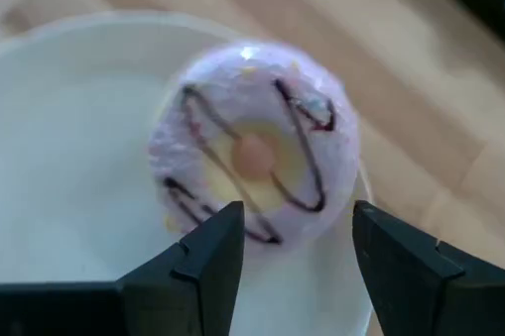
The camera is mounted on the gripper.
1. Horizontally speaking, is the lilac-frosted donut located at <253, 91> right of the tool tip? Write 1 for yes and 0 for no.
0
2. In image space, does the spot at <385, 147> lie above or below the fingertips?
Above.
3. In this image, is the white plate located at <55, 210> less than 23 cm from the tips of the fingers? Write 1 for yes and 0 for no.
1
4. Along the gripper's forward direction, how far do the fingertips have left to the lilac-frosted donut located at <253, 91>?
Roughly 2.7 cm.
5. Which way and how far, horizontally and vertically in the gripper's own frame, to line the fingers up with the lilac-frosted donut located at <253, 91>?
1.7 cm left, then 3.7 cm up.
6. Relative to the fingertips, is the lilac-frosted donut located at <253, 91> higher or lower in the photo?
Higher.
